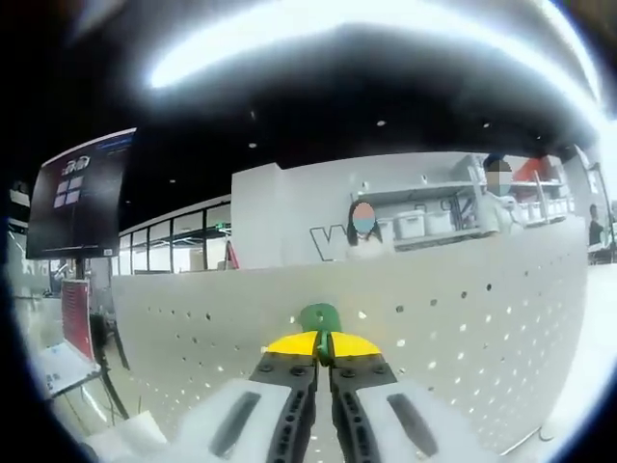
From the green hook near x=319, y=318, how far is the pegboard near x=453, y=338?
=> about 10 centimetres
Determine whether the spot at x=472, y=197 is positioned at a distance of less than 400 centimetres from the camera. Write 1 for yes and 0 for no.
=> 1
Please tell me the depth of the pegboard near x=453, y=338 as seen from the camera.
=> about 11 centimetres
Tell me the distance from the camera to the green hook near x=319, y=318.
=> about 14 centimetres
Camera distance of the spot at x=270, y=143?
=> about 229 centimetres
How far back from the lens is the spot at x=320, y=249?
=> about 265 centimetres
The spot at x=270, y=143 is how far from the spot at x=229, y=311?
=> about 254 centimetres
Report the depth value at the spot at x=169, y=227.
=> about 375 centimetres
